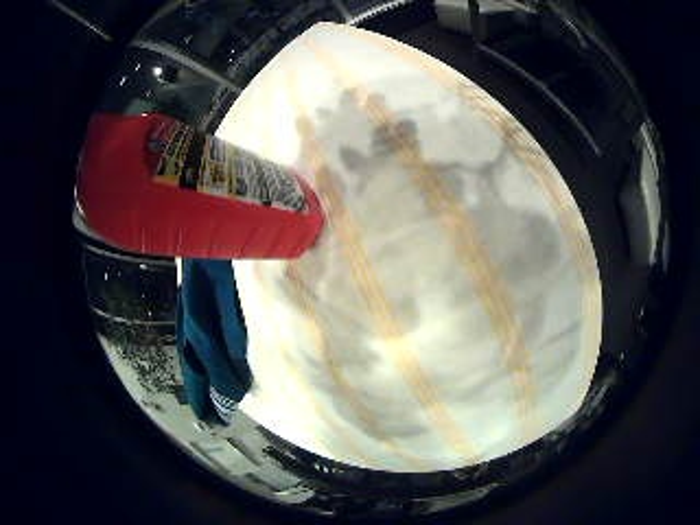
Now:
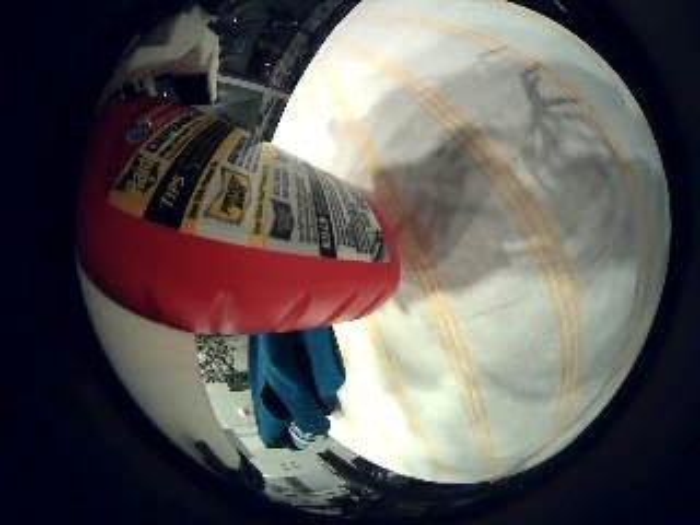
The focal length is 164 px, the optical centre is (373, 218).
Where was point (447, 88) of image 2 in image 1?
[310, 119]
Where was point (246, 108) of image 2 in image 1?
[200, 92]
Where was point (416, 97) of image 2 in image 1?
[295, 123]
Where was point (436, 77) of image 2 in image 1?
[309, 110]
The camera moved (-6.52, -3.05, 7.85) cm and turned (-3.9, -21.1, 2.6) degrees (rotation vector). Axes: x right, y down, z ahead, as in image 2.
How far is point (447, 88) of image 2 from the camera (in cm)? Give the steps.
Same point in image 1: (310, 119)
Lens distortion: too large to triangulate
Estimated depth ≈ 8.7 cm
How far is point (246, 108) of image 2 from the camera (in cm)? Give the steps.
Same point in image 1: (200, 92)
Lens distortion: too large to triangulate
Estimated depth ≈ 211.4 cm
